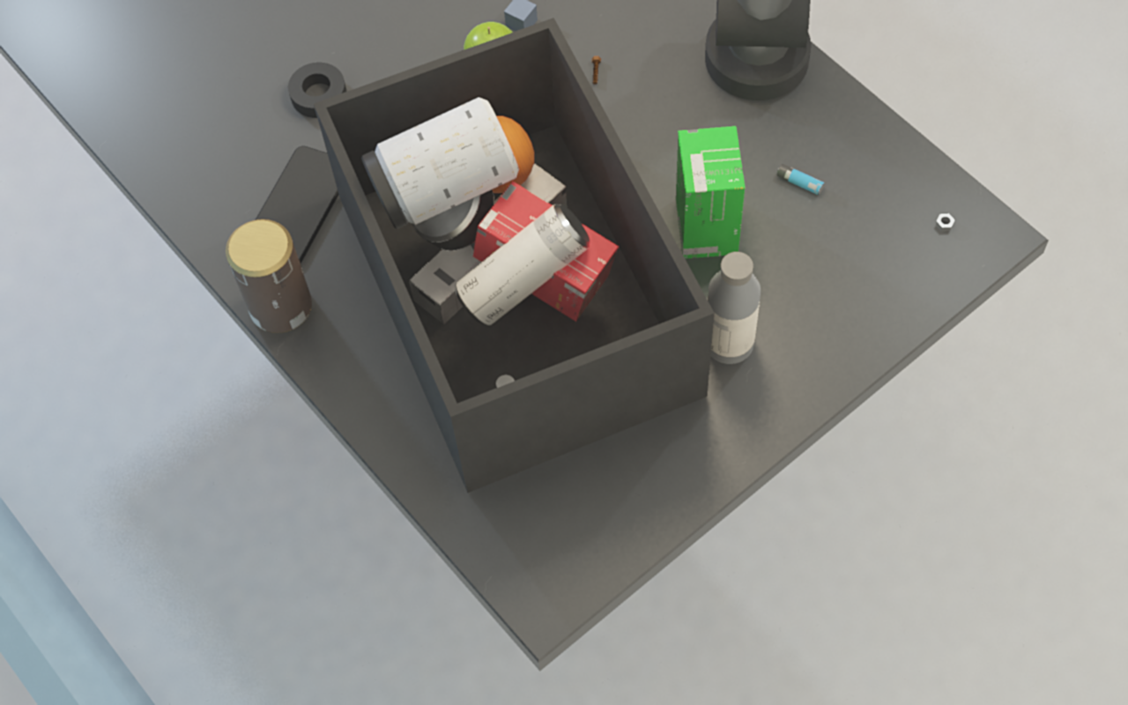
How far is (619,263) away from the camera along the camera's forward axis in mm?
1754

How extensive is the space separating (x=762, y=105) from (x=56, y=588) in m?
1.019

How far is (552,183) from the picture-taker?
1.754 metres

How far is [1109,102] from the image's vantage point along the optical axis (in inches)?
108.00

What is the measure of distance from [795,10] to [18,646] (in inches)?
41.58

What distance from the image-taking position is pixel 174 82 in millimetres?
1894

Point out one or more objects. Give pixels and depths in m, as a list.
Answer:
- nut (946, 218): 1.764 m
- box (709, 191): 1.648 m

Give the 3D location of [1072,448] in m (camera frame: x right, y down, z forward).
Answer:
(0.747, 0.142, 2.452)

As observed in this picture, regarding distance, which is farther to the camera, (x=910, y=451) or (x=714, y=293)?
(x=910, y=451)

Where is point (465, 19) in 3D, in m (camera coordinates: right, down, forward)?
(-0.113, -0.383, 1.921)

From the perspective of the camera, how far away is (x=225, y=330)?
8.533 ft

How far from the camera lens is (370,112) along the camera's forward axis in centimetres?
169.2

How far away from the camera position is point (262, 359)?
2575mm

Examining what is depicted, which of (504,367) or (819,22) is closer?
(504,367)

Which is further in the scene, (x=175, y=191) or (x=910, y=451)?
(x=910, y=451)

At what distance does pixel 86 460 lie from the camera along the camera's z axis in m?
2.504

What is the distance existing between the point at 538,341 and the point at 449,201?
0.189 m

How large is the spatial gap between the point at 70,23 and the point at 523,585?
2.888 ft
